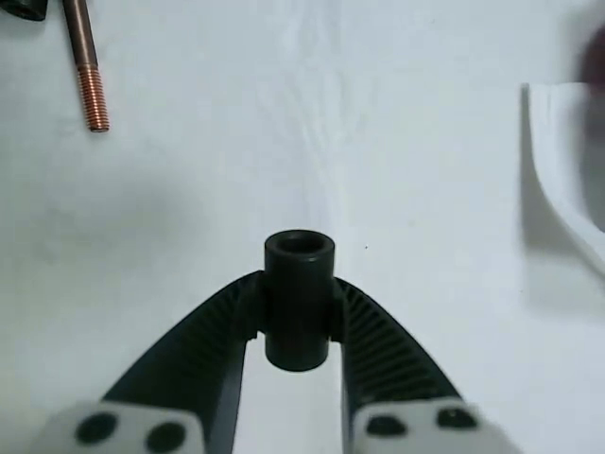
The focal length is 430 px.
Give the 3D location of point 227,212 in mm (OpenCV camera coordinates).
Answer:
(-41, -7, 210)

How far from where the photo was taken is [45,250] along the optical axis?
0.653ft

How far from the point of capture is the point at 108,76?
0.203m

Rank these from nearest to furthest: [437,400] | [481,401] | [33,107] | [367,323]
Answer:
[437,400] → [367,323] → [33,107] → [481,401]

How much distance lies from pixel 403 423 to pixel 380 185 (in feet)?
0.513

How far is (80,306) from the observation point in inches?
7.90

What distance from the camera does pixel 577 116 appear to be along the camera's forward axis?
0.775 ft

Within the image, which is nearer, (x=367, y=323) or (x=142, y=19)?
(x=367, y=323)

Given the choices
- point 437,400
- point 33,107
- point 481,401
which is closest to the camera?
point 437,400

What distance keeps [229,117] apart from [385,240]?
0.100 metres

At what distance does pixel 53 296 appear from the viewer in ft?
0.653

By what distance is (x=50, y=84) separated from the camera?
200 mm

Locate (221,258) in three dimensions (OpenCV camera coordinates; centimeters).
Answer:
(-4.4, 1.5, 20.9)

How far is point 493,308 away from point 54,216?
22.4 cm

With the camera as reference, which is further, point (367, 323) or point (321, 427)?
point (321, 427)

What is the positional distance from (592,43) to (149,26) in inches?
9.38

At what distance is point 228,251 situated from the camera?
210 millimetres

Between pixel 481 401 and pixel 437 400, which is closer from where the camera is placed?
pixel 437 400

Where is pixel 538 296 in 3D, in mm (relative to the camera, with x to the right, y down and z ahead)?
(123, 37, 231)

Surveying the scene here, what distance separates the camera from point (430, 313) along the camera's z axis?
0.223 m

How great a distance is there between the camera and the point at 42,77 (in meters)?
0.199

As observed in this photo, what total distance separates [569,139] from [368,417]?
0.222 metres

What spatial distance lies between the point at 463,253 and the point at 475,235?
0.44 inches
